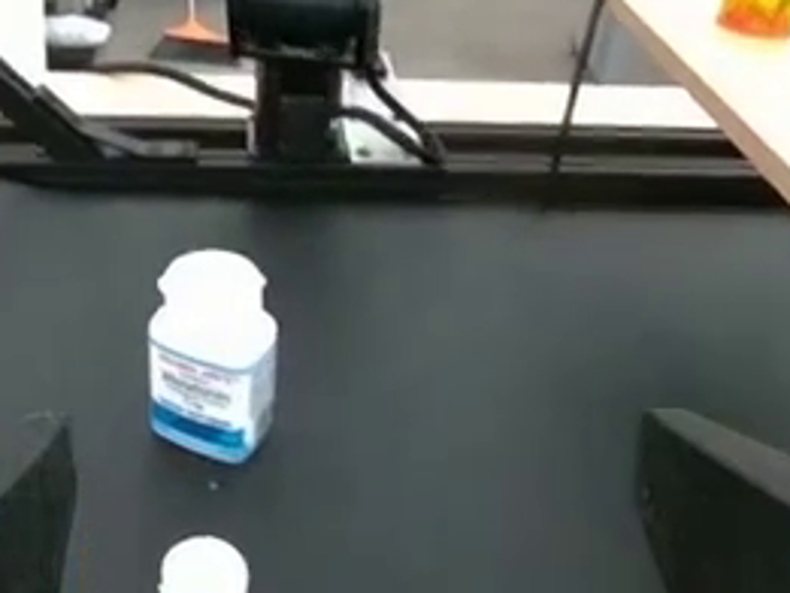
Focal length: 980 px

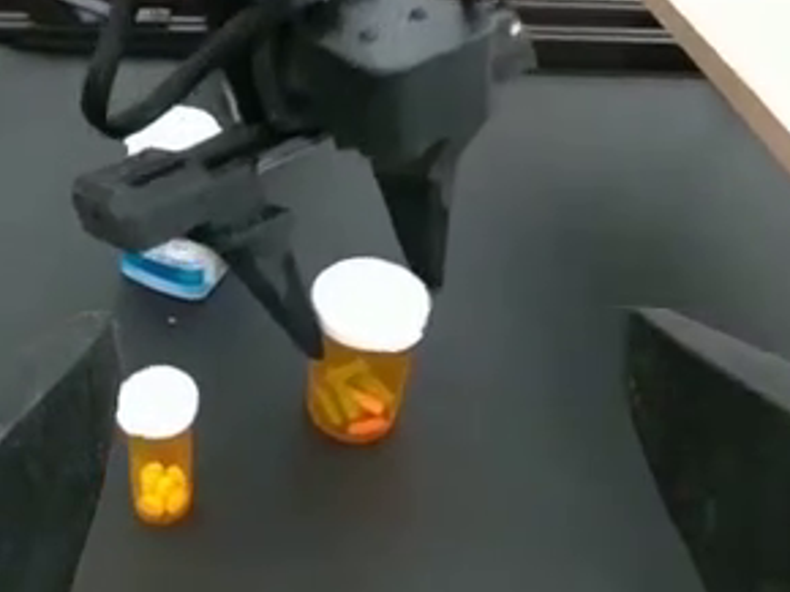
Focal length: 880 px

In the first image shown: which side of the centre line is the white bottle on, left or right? left
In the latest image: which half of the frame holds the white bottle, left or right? left
